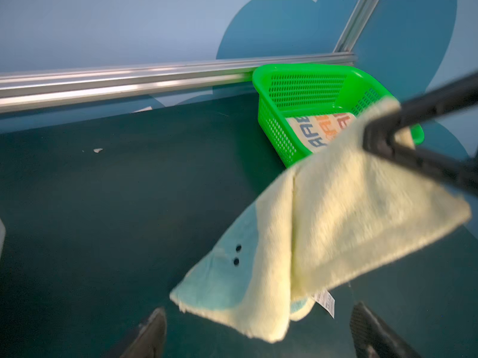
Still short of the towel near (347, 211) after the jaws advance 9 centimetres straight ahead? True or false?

false

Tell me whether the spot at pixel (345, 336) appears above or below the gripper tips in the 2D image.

below

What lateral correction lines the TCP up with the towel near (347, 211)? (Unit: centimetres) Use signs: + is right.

6.0

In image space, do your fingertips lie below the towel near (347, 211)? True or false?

true

